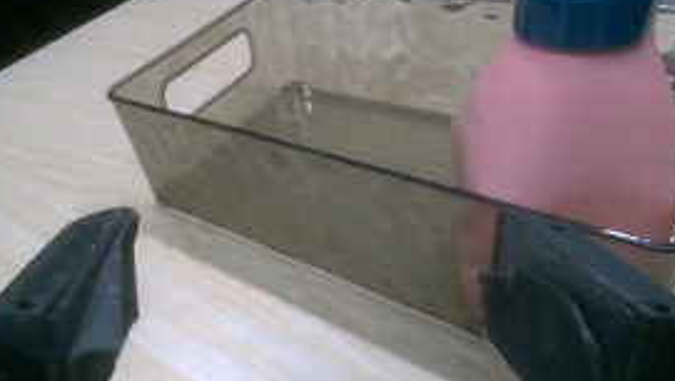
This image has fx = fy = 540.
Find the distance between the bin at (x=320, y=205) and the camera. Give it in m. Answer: Depth: 0.230 meters.
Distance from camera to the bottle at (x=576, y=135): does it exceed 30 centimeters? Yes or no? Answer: No
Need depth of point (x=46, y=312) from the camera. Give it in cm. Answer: It's about 6.1 centimeters away.
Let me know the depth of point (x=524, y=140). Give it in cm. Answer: Approximately 17.5 centimeters.
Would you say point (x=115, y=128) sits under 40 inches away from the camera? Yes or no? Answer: Yes
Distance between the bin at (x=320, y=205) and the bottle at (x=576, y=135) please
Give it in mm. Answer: About 100 millimeters, straight-line.
